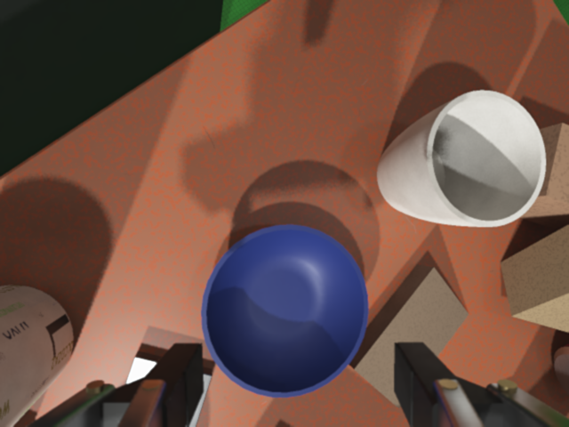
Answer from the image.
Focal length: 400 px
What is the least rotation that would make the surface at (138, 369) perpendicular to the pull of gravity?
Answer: 0 degrees
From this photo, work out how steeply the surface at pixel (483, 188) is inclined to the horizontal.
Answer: 84 degrees
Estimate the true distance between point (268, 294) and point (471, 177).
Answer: 159 millimetres
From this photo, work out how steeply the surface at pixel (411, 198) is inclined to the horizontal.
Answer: 86 degrees
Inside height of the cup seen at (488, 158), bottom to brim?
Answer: 75 millimetres
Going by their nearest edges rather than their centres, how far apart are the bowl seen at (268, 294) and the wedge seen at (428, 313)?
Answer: 12 millimetres
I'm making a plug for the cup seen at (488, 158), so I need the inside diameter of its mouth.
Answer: 68 millimetres
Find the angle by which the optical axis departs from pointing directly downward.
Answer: 12 degrees
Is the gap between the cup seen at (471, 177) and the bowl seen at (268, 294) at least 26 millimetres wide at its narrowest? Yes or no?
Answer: yes
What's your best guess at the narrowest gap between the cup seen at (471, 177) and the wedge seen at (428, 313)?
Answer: 32 millimetres
